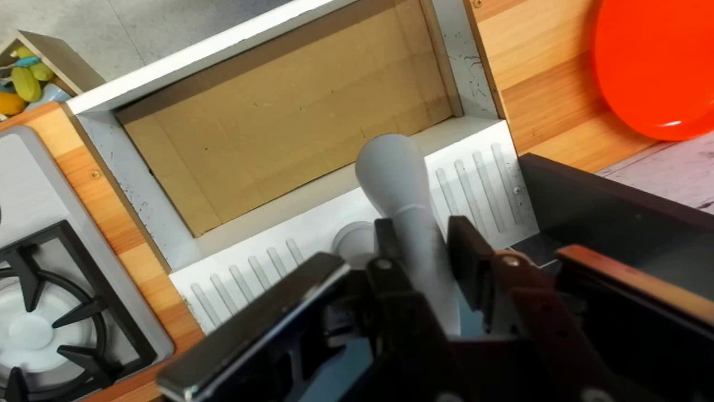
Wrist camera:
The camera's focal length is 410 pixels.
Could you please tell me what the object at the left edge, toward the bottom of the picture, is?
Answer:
A stove burner with a black grate.
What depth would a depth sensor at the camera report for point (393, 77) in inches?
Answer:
Approximately 17 inches.
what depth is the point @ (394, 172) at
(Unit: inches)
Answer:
I'd say 7 inches.
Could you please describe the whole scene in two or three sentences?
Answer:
The view looks down on what seems to be a small or toy kitchen, with a white-framed basin that has a brown, cardboard-like bottom and a ridged white panel beside it. Wood-patterned counter surfaces lie on both sides, with a stove burner to the left and a bright orange-red round item at the upper right. Dark gripper parts reach in from the bottom around a grey object, and some colourful items sit in a box at the upper left.
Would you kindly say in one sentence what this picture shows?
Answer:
A dark gripper is around a smooth grey object with a rounded, wider end, above a white sink-like basin in what looks like a small or toy kitchen.
